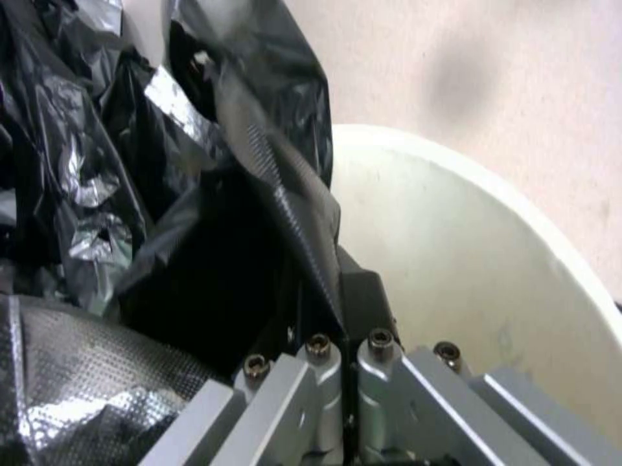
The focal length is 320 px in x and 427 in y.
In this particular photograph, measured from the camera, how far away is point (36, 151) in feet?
1.03

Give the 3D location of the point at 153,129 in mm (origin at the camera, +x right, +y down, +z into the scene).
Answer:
(-199, -100, 396)

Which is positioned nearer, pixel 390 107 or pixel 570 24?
pixel 570 24

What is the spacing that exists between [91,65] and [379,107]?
0.36 m

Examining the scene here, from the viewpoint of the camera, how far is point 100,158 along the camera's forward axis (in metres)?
0.32

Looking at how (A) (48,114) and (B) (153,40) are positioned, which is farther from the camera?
(B) (153,40)

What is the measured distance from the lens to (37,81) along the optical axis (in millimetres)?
308

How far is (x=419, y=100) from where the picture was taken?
1.271 feet

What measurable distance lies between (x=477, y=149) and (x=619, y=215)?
0.531 feet

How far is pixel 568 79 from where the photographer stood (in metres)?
0.31

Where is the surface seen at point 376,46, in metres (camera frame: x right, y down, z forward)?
(0.079, -0.169, 0.375)

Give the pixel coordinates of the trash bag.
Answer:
[213,259]

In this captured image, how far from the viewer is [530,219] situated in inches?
6.89

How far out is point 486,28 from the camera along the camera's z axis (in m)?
0.32

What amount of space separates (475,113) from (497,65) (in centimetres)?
4.6

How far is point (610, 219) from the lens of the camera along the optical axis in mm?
361

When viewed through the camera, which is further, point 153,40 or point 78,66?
point 153,40

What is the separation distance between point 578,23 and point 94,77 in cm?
51.6
